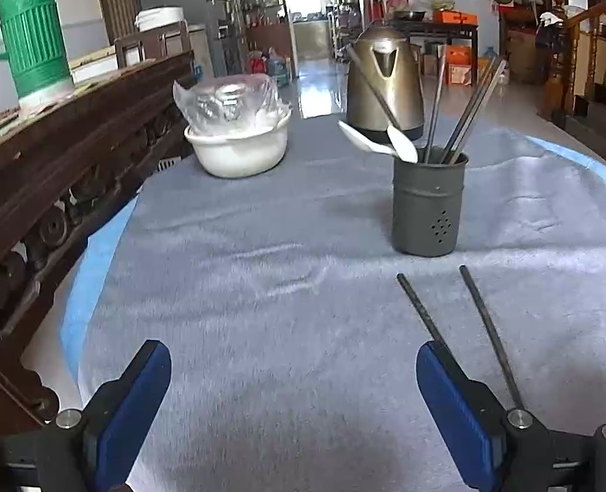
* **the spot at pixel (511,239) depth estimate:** 39 centimeters
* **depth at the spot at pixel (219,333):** 32 centimeters
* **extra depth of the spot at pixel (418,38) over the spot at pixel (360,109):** 306 centimeters
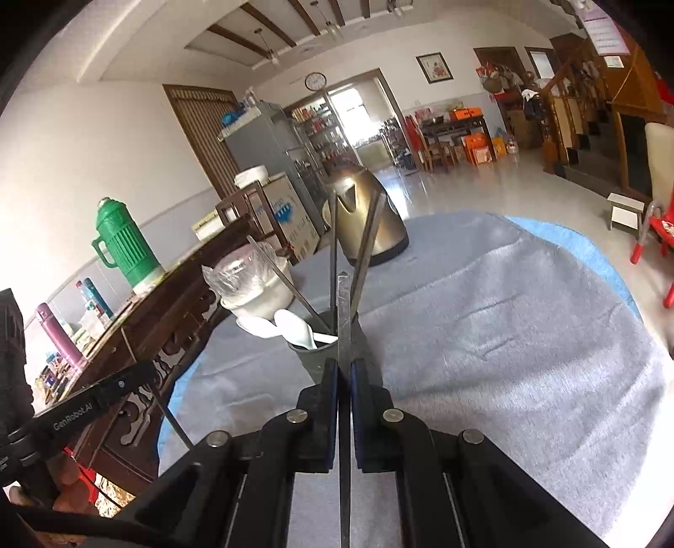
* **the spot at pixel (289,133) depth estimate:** 284 centimeters
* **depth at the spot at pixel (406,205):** 269 centimeters
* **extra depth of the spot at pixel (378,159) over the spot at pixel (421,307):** 389 centimeters
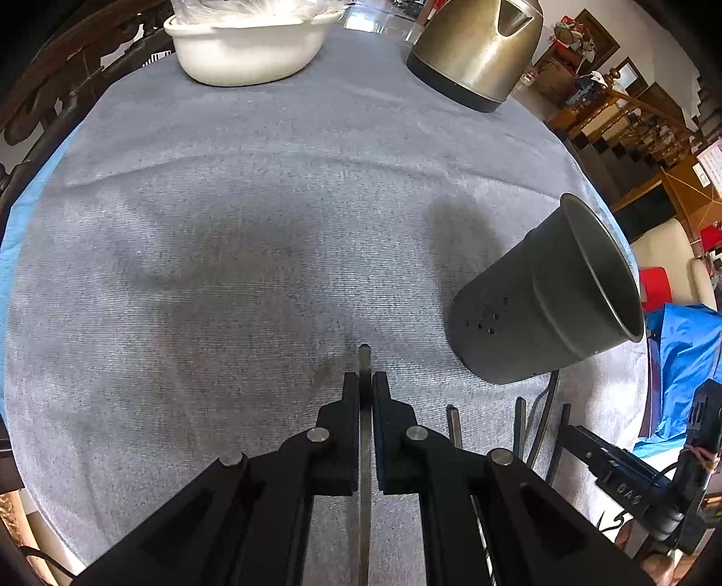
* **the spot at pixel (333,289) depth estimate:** 16 centimeters
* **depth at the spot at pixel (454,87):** 27 centimeters
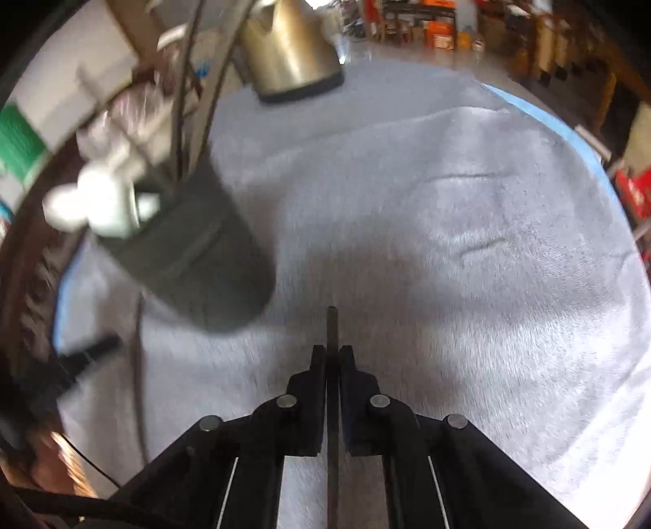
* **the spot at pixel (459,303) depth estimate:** 14 centimeters
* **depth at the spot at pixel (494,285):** 14 centimeters
